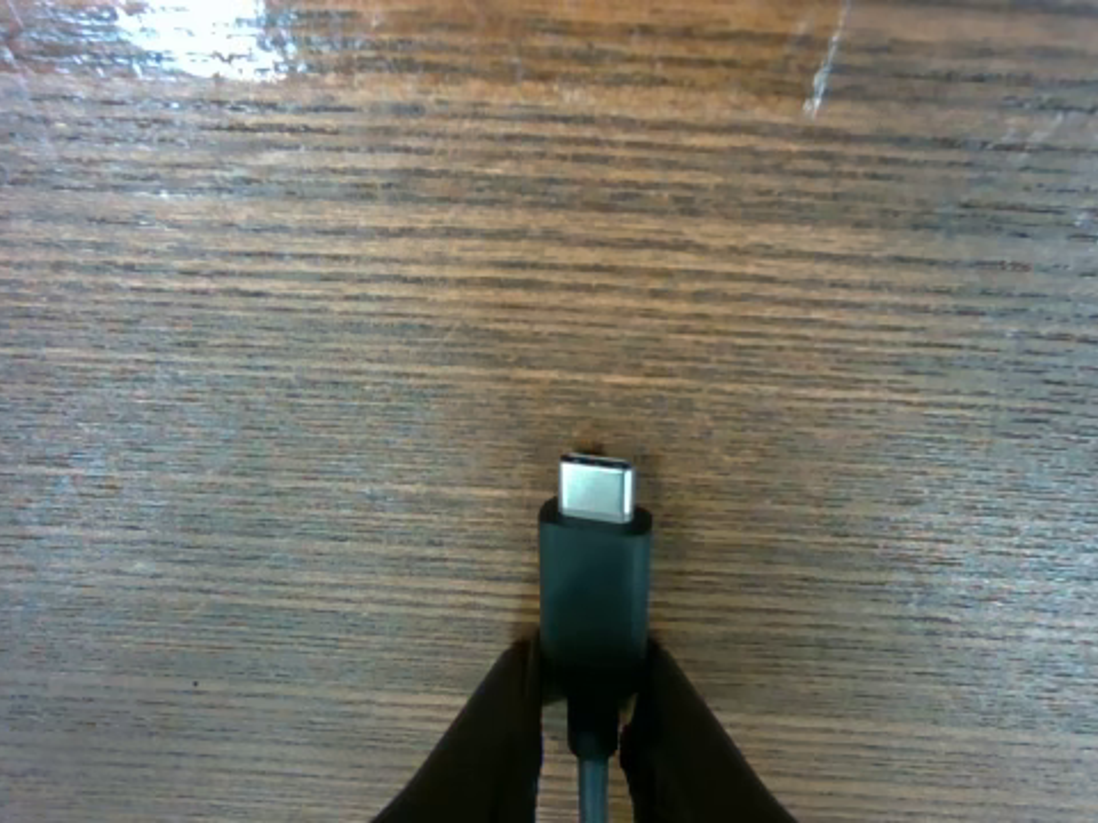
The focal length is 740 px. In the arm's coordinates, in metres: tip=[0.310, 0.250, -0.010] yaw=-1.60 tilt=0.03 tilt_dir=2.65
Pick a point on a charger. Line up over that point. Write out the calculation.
Charger: at (591, 517)
Going straight down, the gripper lands at: (585, 682)
Offset right in the image ≈ 0.000 m
Offset up in the image ≈ 0.028 m
Image right, in the arm's axes = (cos(yaw), sin(yaw)) = (cos(-1.60), sin(-1.60)) = (-0.029, -1.000)
Image up, in the arm's axes = (-sin(yaw), cos(yaw)) = (1.000, -0.029)
Move = offset right × image right + offset up × image up = 0.000 × (-0.029, -1.000) + 0.028 × (1.000, -0.029) = (0.028, -0.001) m
Goal = tip + move = (0.310, 0.250) + (0.028, -0.001) = (0.338, 0.249) m
Length of the move = √(0.028² + (-0.001)²) = 0.028 m
Lined up already (within 0.02 m)? 0.028 ≥ 0.02, so no
